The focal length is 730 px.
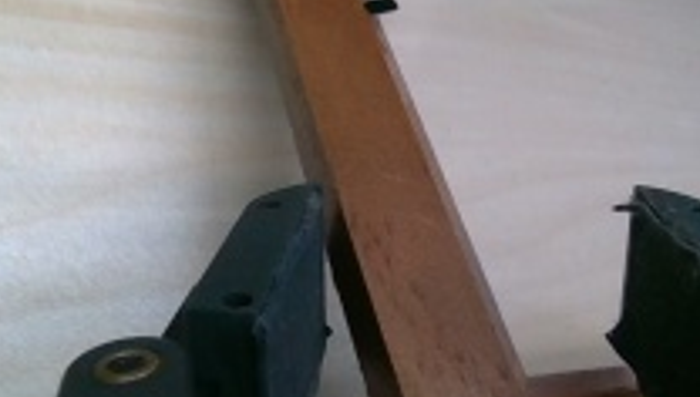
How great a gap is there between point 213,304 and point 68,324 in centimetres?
5.8

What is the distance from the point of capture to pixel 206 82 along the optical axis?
0.153 meters

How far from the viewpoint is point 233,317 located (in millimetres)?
69

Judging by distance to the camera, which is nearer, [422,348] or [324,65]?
[422,348]

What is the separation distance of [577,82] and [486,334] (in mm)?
130

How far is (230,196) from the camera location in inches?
5.57

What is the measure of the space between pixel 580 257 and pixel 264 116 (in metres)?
0.080

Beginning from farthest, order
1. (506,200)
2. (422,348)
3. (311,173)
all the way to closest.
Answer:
(506,200) > (311,173) > (422,348)

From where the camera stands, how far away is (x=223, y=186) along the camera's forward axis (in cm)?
14.2

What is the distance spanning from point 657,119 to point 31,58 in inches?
6.60

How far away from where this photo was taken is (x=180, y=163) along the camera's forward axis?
14.1cm

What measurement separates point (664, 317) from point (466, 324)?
2.5cm

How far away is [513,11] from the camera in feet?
0.682

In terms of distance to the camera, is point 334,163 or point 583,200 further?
point 583,200

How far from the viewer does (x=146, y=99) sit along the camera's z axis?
0.145 meters

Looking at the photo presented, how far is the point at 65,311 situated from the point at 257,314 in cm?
6.2

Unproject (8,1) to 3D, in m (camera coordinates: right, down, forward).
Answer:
(-0.064, -0.037, 0.143)

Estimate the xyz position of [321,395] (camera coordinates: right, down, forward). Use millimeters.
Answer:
(-5, 34, 127)

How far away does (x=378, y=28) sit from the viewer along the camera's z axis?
13.1 centimetres

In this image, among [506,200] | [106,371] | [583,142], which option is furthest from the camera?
[583,142]

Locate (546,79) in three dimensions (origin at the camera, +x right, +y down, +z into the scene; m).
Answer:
(0.055, -0.033, 0.199)

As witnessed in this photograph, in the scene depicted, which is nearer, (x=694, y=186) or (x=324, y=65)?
(x=324, y=65)

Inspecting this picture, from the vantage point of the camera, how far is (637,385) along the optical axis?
0.086 m
